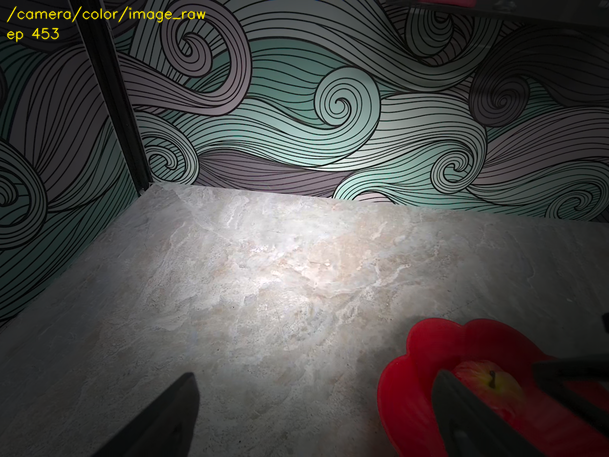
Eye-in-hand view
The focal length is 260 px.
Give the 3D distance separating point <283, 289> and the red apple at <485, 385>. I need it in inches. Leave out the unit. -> 10.3
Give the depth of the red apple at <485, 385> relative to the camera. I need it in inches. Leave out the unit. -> 8.9
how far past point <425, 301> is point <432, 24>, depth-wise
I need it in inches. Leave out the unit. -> 2.5
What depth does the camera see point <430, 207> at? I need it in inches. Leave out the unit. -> 23.9
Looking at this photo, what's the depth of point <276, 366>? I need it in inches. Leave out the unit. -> 11.8
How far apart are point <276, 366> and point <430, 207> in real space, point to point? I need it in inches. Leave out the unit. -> 19.6
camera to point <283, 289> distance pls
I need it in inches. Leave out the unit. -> 15.3
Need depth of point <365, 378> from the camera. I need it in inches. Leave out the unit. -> 11.6
